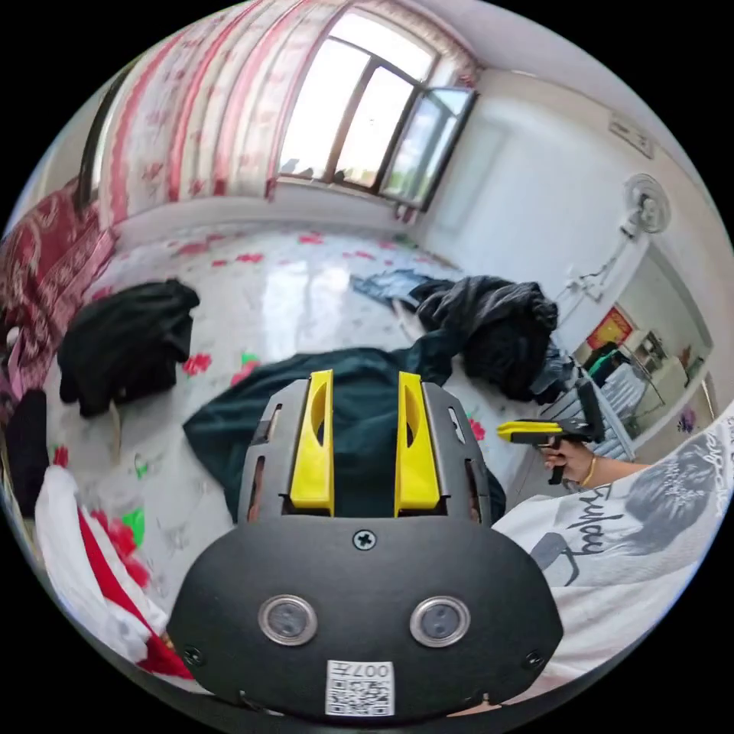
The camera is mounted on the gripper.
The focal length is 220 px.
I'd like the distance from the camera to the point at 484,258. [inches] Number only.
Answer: 73.8
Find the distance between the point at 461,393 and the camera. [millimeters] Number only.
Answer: 703
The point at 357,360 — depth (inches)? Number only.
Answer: 24.7
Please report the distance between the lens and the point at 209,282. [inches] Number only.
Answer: 28.7
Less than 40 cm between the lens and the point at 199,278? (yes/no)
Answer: no
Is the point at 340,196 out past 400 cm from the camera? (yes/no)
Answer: no
